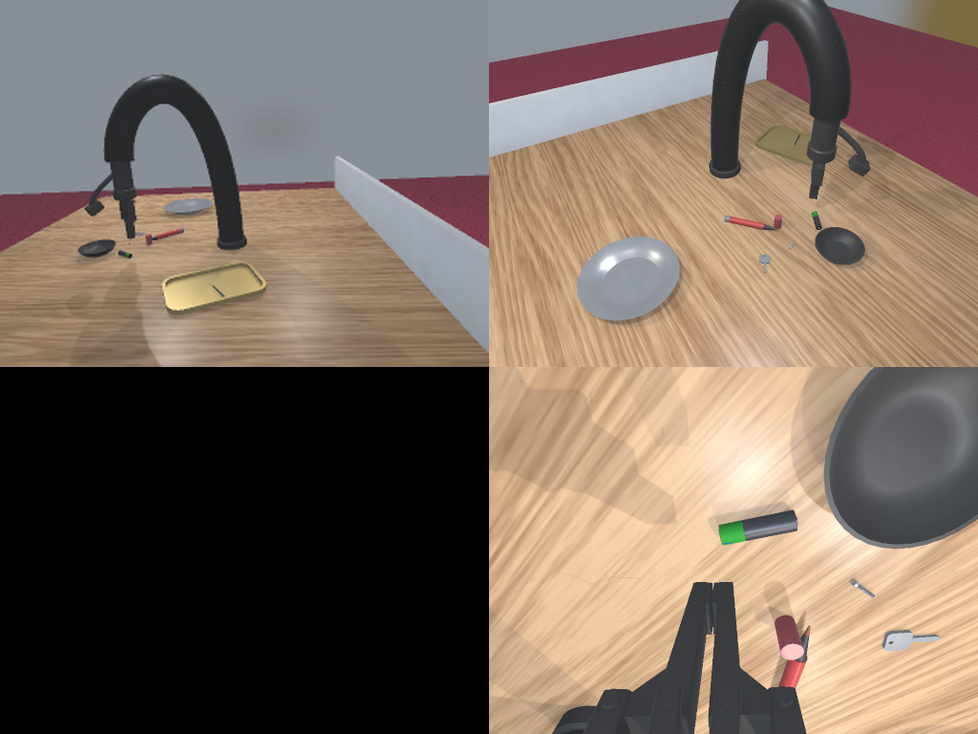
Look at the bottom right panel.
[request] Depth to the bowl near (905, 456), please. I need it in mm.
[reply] 141 mm
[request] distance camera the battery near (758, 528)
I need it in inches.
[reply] 6.0 in
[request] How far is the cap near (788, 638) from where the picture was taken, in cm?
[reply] 18.1 cm
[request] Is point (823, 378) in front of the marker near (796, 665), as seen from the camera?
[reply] yes
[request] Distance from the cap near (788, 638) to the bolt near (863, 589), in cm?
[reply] 6.9 cm
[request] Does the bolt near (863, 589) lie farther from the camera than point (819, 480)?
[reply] yes
